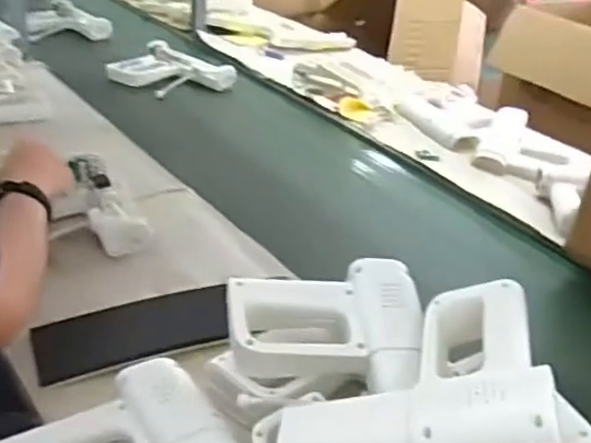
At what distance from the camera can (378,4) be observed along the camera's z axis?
266.3cm

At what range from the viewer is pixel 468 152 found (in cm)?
129.6

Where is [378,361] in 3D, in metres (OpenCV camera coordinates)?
(0.075, 0.127, 0.617)

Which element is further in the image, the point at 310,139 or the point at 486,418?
the point at 310,139

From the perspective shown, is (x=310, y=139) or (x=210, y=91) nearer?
(x=310, y=139)

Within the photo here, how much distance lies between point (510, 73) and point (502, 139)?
875 millimetres

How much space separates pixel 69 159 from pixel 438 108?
75.0 cm

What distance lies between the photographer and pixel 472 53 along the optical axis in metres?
2.42

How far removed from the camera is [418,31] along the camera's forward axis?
2.35 meters

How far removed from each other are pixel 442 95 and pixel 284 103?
340 millimetres

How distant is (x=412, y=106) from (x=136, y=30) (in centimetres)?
81.3

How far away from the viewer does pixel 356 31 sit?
2.72 m

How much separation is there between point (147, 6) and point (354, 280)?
1638 millimetres

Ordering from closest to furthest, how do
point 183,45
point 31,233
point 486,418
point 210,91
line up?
point 486,418 < point 31,233 < point 210,91 < point 183,45

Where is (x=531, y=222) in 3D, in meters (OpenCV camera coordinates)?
(0.372, 0.002, 1.075)

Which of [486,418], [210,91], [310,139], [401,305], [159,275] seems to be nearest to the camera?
[486,418]

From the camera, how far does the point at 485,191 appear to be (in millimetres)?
1173

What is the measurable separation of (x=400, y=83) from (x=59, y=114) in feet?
2.34

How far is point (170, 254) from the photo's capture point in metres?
0.91

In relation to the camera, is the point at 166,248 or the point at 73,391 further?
the point at 166,248

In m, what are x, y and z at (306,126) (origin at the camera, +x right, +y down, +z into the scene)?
(0.025, -0.189, 1.411)

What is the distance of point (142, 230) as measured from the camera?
91.6 centimetres

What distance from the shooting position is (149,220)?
3.052ft
